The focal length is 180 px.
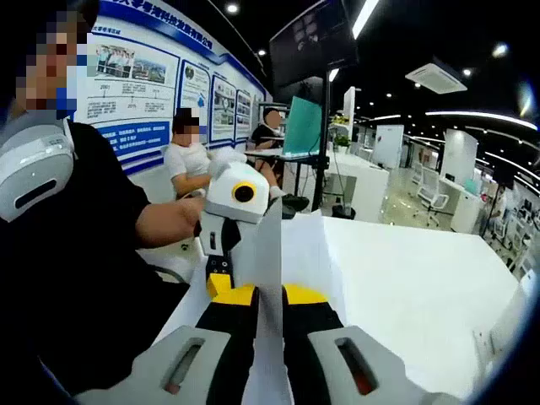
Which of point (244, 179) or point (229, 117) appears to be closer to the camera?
point (244, 179)

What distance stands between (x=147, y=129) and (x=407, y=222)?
376.1cm

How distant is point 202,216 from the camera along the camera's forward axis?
212 mm

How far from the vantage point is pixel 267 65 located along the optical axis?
137.87 inches

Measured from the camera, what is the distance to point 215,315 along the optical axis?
0.070 meters

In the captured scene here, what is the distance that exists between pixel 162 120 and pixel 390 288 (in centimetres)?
198.3

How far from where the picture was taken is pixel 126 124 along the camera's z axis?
974 mm

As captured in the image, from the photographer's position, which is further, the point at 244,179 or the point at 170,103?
the point at 170,103

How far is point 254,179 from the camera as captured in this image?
0.206 m

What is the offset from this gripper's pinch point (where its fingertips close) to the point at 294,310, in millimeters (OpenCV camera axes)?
(0, -6, -55)

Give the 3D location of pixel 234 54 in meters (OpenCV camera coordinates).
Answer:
(-0.645, -2.852, 2.410)

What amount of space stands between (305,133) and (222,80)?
253.4cm

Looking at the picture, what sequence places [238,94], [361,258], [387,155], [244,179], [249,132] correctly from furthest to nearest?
[249,132], [238,94], [387,155], [361,258], [244,179]

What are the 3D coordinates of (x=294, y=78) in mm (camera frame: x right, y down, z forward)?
(116, -589, 671)

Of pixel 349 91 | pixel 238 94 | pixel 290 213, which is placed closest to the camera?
pixel 290 213

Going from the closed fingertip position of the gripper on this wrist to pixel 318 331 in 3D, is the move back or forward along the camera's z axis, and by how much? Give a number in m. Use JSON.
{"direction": "back", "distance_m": 0.072}

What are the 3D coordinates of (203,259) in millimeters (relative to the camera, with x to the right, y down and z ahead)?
(-69, 57, 173)

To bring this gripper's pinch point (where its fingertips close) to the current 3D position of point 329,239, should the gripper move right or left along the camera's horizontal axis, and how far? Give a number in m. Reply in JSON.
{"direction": "right", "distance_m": 0.139}

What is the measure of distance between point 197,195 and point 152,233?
3.126ft

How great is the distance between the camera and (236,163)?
219 mm

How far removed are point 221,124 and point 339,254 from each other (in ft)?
9.558

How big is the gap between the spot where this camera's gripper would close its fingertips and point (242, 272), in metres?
0.045

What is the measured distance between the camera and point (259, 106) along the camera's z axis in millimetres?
4507

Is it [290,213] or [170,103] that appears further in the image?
[170,103]

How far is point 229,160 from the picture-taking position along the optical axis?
0.718 ft

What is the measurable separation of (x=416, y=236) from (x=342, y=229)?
0.279 m

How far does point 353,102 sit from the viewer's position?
269.1cm
